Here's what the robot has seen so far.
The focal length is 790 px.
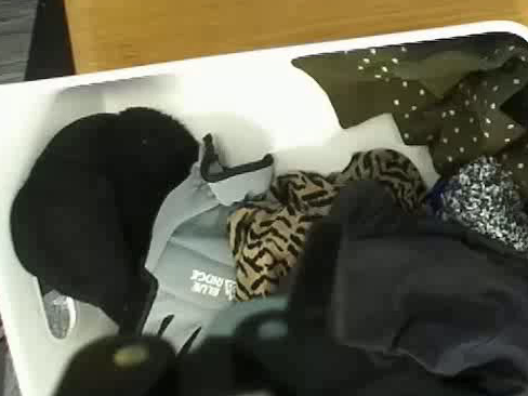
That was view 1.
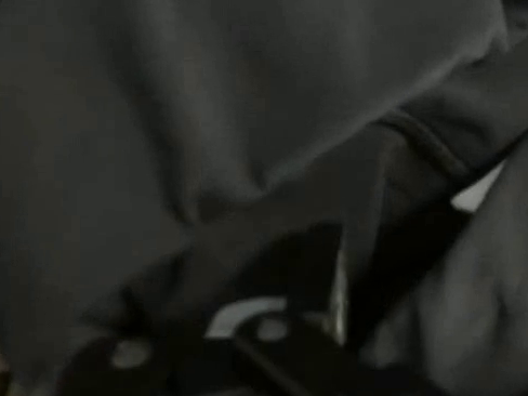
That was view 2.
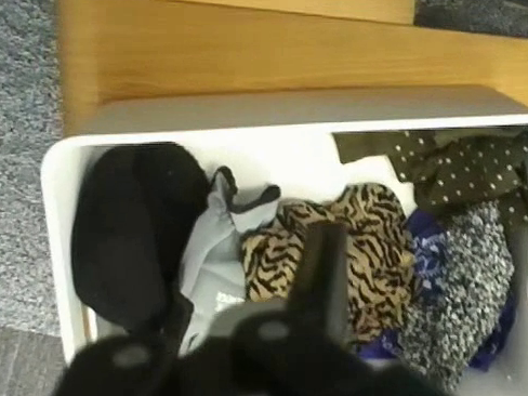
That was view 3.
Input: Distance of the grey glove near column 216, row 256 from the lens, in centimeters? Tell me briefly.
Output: Roughly 69.2 cm.
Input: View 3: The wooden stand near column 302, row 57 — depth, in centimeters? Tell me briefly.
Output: Close to 71.3 cm.
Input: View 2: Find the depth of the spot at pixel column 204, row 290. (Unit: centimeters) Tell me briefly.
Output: 15.4 cm.
